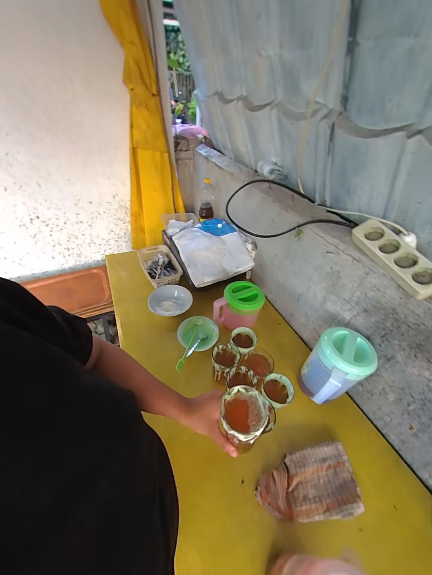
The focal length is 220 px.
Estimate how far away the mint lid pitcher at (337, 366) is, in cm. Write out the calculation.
Edge pixels: (299, 387), (368, 340)
Physical size: about 22.5 cm
Size in pixels = sqrt((368 - 299)^2 + (387 - 340)^2) = 83 px
Depth = focal length * physical size / size in pixels = 220 * 22.5 / 83 = 59.6 cm
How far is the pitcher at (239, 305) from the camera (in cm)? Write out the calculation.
Edge pixels: (213, 304), (264, 304)
Physical size: about 18.6 cm
Size in pixels = 264 - 213 = 51 px
Depth = focal length * physical size / size in pixels = 220 * 18.6 / 51 = 80.2 cm
